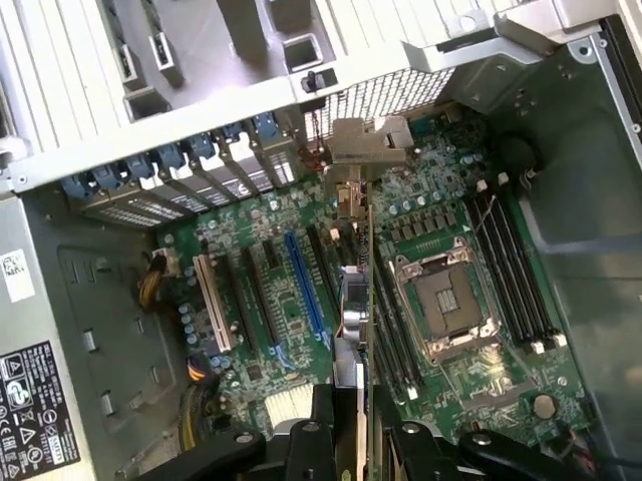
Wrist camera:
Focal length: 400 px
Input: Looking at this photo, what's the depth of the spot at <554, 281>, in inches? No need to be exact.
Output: 14 inches.
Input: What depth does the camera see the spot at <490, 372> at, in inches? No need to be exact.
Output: 14 inches.
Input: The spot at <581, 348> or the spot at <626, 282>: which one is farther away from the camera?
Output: The spot at <581, 348>.
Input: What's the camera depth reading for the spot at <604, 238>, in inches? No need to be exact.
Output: 10 inches.
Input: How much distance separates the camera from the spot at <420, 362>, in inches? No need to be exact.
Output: 14 inches.
